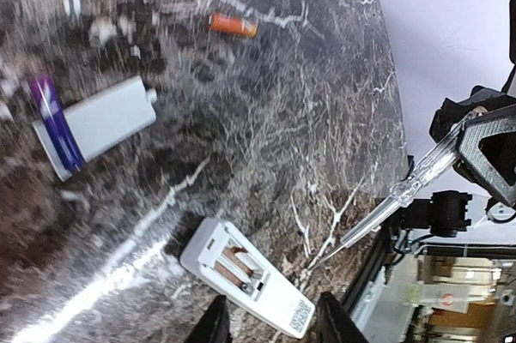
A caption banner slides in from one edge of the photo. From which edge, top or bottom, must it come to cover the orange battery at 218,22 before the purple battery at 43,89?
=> Top.
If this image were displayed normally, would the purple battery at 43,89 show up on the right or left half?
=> Left.
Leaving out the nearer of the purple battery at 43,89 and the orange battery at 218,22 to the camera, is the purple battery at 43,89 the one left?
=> No.
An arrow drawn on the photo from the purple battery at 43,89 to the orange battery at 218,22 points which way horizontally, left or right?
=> Right.
